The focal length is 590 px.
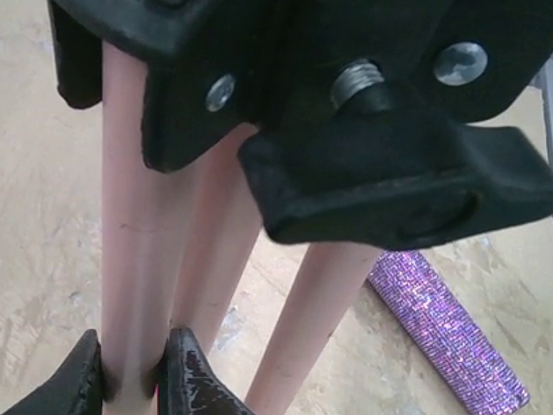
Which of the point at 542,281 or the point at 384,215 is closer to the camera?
the point at 384,215

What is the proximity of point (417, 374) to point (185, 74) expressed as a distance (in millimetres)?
378

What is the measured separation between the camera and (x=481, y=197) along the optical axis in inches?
3.33

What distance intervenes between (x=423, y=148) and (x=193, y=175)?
0.035 metres

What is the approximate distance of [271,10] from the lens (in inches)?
3.19

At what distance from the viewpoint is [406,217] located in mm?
84

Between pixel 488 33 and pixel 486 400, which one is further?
pixel 486 400

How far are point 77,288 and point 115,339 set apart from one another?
270mm

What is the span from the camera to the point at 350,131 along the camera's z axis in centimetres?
8.4

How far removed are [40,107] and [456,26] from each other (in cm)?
41.0

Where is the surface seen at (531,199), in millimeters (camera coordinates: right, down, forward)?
(34, -1, 88)

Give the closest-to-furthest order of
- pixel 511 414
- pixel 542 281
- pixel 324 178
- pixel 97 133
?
pixel 324 178 → pixel 511 414 → pixel 97 133 → pixel 542 281

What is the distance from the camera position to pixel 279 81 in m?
0.088

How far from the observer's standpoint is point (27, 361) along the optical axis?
0.332 metres

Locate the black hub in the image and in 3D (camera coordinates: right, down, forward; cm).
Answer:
(324, 32), at (0.6, -2.4, 8.4)

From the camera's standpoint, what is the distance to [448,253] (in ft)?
1.584

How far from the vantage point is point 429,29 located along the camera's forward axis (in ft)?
0.293

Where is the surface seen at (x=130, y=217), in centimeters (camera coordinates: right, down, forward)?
(-2.4, 0.2, 9.5)
